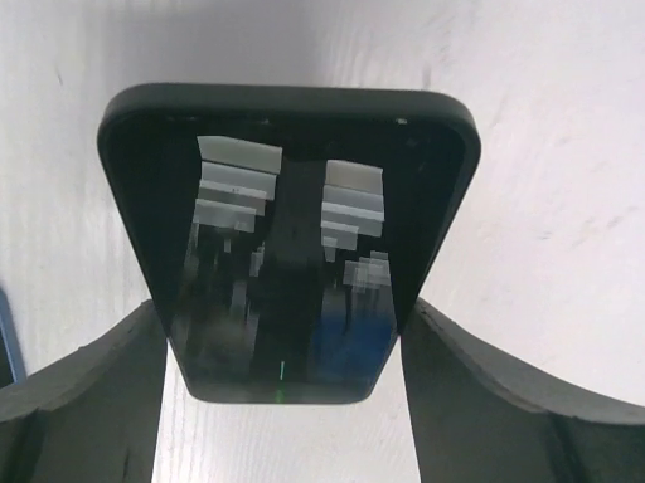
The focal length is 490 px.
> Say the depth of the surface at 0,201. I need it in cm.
16.0 cm
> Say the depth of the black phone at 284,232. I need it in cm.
11.1 cm
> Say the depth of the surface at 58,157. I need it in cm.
15.7 cm
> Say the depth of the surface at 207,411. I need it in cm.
22.1 cm
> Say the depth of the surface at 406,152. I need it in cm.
9.4 cm
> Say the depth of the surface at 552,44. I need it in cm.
17.2 cm
